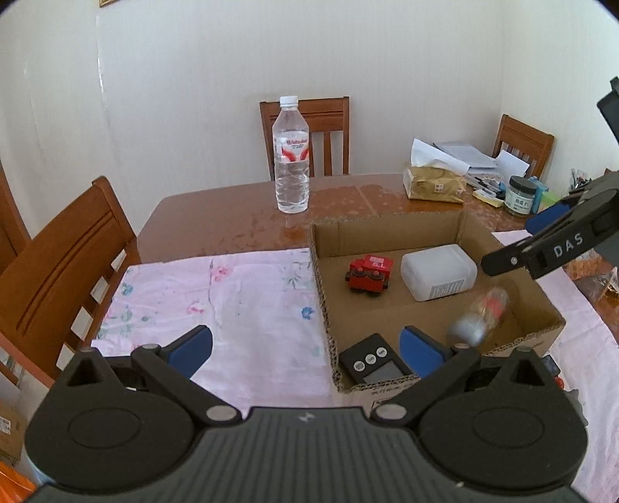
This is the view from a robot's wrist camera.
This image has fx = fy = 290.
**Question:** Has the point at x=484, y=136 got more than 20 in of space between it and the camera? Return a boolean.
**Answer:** True

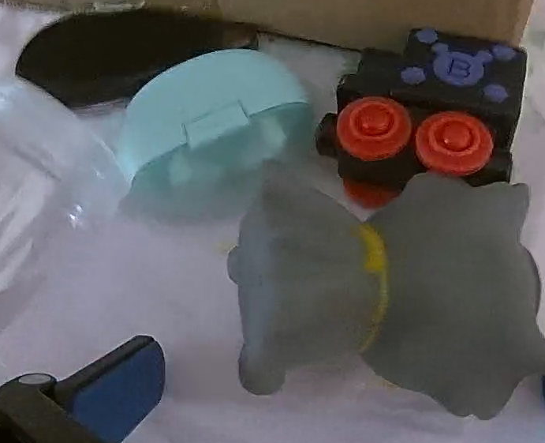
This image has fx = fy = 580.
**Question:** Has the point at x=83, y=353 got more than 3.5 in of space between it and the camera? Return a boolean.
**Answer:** True

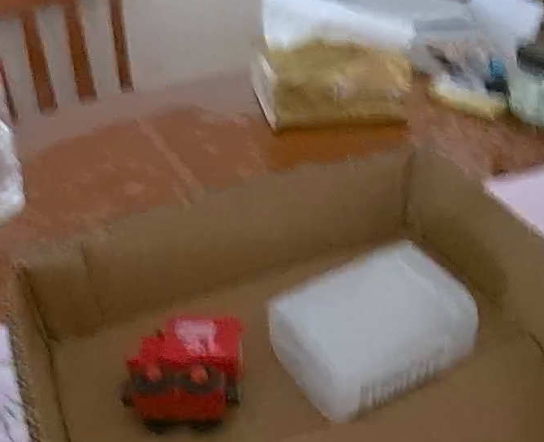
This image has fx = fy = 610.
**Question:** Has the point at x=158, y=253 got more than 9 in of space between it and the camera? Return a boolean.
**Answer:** True

